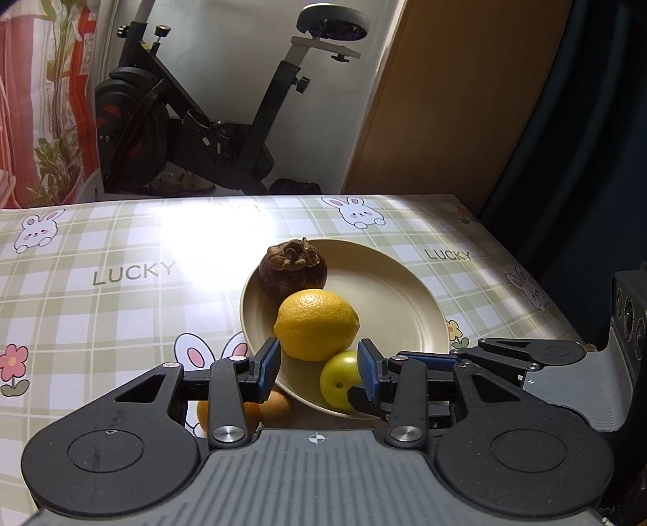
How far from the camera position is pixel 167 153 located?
918mm

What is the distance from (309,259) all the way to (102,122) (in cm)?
108.9

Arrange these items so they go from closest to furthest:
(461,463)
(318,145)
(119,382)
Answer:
(461,463)
(119,382)
(318,145)

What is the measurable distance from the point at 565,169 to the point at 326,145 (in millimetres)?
953

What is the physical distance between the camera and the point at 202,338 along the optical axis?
0.752ft

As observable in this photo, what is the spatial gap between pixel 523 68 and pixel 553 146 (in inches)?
6.34

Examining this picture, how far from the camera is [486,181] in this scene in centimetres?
55.0

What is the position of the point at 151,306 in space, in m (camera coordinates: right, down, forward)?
(-0.145, 0.029, 0.236)

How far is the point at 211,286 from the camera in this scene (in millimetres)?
270

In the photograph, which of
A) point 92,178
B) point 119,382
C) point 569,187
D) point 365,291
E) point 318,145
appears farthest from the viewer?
point 318,145

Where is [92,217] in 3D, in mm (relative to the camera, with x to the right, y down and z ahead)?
(-277, -69, 292)

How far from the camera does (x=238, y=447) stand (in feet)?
0.186

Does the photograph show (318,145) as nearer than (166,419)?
No

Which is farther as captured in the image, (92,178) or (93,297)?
(92,178)

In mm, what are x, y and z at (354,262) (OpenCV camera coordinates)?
(39, -11, 318)

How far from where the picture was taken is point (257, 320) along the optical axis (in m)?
0.239

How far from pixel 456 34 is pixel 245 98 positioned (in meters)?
0.889

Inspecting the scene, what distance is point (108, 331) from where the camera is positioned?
20.6cm

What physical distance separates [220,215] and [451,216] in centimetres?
38.5

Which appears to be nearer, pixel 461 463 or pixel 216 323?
pixel 461 463

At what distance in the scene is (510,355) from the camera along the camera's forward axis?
16.9 centimetres

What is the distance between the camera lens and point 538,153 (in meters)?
0.441

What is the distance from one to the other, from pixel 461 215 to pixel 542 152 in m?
0.226
